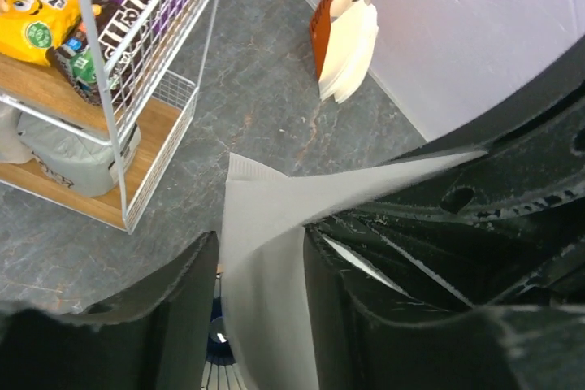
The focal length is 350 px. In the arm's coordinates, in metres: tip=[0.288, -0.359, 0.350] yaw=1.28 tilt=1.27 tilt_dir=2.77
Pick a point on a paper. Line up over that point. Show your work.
Paper: pixel (276, 202)
Spot straight below the gripper: (193, 303)
Error right in the image ≈ 0.001 m
Error up in the image ≈ 0.010 m
Image right, in the arm's axes = (cos(yaw), sin(yaw)) = (cos(1.28), sin(1.28)) = (0.287, 0.958)
Image up, in the arm's axes = (-sin(yaw), cos(yaw)) = (-0.958, 0.287)
Move = error right * image right + error up * image up = 0.001 * (0.287, 0.958) + 0.010 * (-0.958, 0.287) = (-0.009, 0.004) m
Goal = tip + move = (0.288, -0.359) + (-0.009, 0.004) = (0.279, -0.355) m
Distance to move = sqrt((-0.009)^2 + 0.004^2) = 0.010 m
Lined up already (within 0.02 m)? 0.010 < 0.02, so yes
